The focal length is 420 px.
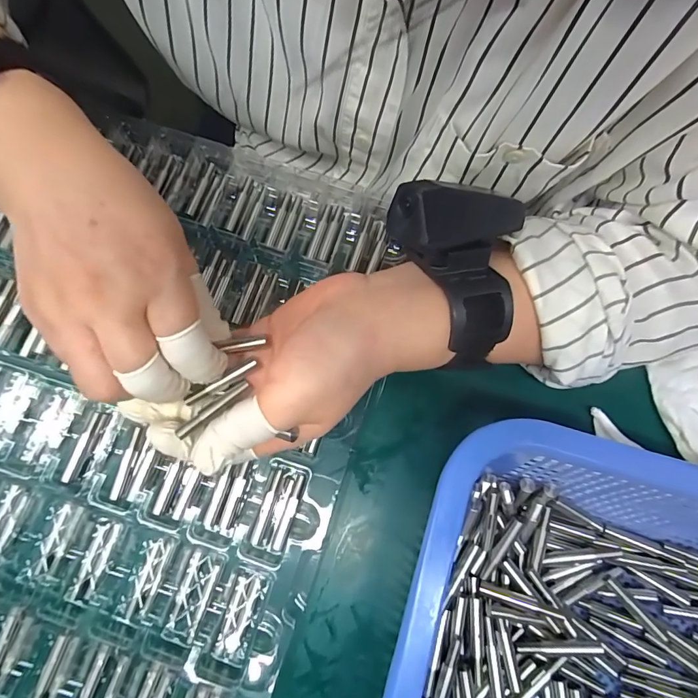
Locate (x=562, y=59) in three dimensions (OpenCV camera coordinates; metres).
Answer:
(0.098, -0.132, 0.195)

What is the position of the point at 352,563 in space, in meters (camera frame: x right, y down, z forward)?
(0.002, 0.129, 0.249)

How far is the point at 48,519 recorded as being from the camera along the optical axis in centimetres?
24.5

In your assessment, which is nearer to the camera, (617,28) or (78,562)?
(617,28)

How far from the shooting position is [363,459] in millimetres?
264

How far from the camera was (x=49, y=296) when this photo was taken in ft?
0.568

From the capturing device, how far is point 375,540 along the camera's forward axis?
0.253m

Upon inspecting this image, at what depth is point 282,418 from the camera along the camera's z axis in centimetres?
18.2

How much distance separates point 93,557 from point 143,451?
65 mm

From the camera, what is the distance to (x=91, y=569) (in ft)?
0.784

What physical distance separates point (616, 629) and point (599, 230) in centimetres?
22.8

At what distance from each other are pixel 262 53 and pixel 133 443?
26.1cm

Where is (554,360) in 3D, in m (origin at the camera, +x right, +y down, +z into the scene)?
(0.109, 0.006, 0.223)

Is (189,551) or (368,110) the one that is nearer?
(189,551)

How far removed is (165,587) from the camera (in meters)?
0.237

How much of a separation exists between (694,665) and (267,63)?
44.4 cm

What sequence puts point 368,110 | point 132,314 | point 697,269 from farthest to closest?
point 368,110
point 697,269
point 132,314

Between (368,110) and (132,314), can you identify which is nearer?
(132,314)

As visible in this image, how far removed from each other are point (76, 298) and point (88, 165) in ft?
0.201

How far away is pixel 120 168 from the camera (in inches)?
7.56

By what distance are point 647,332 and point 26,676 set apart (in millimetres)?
388

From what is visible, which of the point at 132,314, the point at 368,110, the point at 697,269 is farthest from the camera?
the point at 368,110

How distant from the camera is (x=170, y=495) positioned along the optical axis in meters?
0.248
